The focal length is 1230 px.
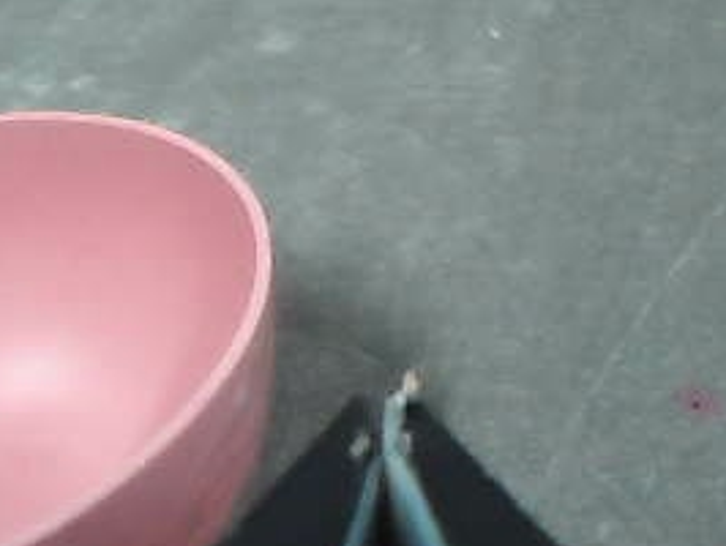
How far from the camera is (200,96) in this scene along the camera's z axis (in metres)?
0.452

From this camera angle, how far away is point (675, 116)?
400 mm

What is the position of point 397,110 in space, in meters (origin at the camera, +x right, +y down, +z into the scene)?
(0.012, -0.057, 0.427)

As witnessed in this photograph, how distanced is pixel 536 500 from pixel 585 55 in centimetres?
20.8

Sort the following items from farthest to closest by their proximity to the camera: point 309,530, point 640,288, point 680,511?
point 640,288
point 680,511
point 309,530

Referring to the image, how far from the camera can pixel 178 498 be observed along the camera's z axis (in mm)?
211

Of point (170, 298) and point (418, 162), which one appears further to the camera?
point (418, 162)

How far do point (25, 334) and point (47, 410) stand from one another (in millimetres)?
20

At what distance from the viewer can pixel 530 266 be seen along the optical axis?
349 millimetres

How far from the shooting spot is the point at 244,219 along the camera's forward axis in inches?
10.12

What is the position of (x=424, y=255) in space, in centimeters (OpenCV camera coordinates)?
(1.8, -0.5, 36.0)

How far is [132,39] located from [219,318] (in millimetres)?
257

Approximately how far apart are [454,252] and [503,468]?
0.085m

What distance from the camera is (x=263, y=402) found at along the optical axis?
0.244m

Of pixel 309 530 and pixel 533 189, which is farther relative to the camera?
pixel 533 189

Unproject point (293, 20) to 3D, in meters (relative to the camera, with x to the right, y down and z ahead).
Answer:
(-0.028, -0.103, 0.493)

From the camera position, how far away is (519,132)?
405 millimetres

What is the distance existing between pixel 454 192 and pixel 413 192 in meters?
0.013

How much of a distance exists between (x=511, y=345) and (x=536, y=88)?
5.19 inches

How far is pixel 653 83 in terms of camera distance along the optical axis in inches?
16.46

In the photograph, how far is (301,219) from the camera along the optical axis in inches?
15.01

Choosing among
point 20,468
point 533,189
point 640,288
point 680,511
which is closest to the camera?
point 680,511

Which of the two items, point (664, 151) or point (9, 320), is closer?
point (9, 320)
